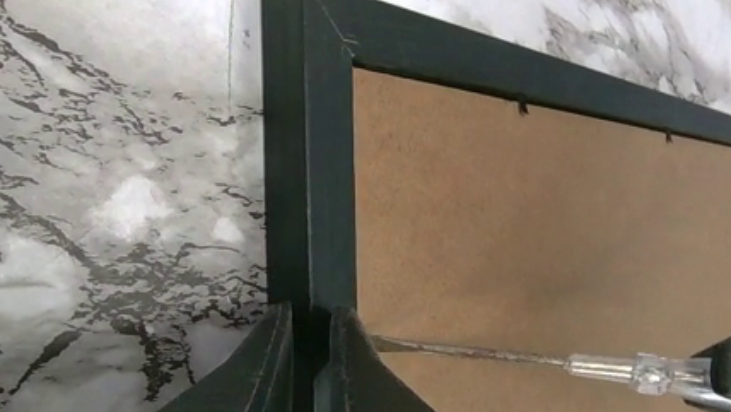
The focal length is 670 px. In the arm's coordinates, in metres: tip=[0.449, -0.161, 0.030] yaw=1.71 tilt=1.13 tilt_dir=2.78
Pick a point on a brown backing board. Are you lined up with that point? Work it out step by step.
Brown backing board: pixel (545, 229)
Where the gripper would land if lowered straight down: (311, 321)
Gap right in the picture ≈ 0.107 m
Gap up in the picture ≈ 0.024 m
Picture right, in the arm's axes = (cos(yaw), sin(yaw)) = (cos(1.71), sin(1.71)) = (-0.139, 0.990)
Picture up, in the arm's axes = (-sin(yaw), cos(yaw)) = (-0.990, -0.139)
Move = gap right × picture right + gap up × picture up = 0.107 × (-0.139, 0.990) + 0.024 × (-0.990, -0.139) = (-0.039, 0.103) m
Goal = tip + move = (0.449, -0.161) + (-0.039, 0.103) = (0.410, -0.058) m
Distance to move = √((-0.039)² + 0.103²) = 0.110 m
Lined up (within 0.02 m)? 0.110 ≥ 0.02, so no
